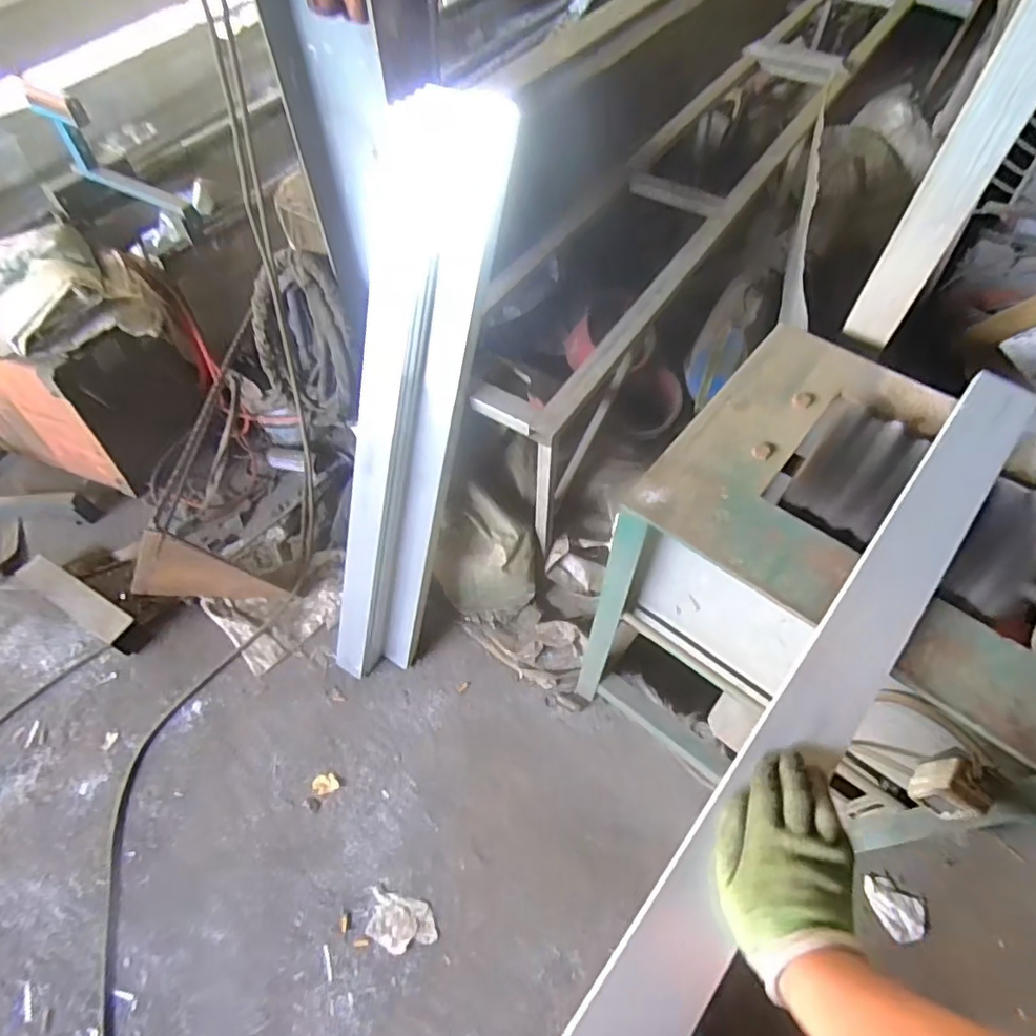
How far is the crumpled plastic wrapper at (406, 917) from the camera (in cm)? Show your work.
Endpoints: (364, 931), (438, 931)
Real size ~ 14.5 cm
Apparent size = 438 - 364 = 74 px
Focal length ~ 600 px
Depth = focal length * real size / apparent size = 600 * 14.5 / 74 = 117.6 cm
